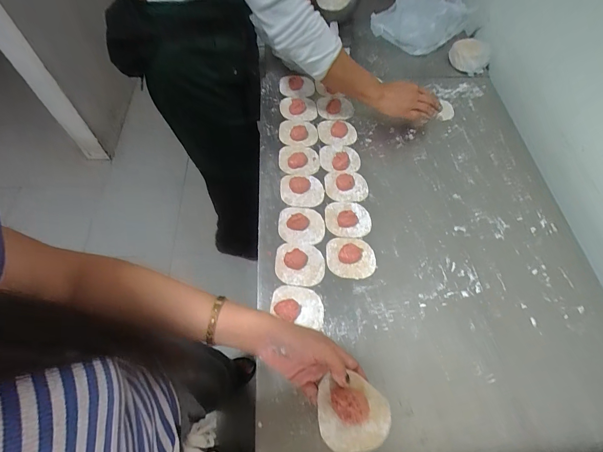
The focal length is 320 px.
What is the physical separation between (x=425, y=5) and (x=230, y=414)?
133.6 centimetres

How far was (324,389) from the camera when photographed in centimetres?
36.3

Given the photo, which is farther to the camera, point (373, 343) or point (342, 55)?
point (342, 55)

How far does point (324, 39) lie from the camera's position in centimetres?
54.8

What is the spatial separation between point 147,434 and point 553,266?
669 millimetres

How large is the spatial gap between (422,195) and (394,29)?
0.524 m

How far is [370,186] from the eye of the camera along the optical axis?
65.7cm

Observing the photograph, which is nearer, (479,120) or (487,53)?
(479,120)

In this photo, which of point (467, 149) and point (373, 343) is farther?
point (467, 149)

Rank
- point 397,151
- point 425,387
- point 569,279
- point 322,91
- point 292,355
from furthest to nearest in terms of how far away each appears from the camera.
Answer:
point 322,91, point 397,151, point 569,279, point 425,387, point 292,355

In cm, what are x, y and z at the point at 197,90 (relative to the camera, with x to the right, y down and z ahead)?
(-26.2, -34.1, 80.0)

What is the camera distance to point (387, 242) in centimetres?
59.3

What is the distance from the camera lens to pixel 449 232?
1.987ft

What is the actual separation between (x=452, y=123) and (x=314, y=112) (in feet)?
1.063

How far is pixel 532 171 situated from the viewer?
688 mm

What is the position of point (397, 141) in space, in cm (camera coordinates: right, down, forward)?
(21.8, -19.0, 71.8)

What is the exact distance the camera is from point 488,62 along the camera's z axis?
85.7 centimetres

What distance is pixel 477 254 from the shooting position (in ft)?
1.915

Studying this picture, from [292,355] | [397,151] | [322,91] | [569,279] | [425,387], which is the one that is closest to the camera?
[292,355]

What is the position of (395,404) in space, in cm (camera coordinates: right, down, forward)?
(13.7, 26.1, 46.4)

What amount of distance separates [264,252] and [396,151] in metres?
0.371

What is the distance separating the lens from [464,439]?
43.8cm

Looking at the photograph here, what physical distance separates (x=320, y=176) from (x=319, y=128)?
131 millimetres
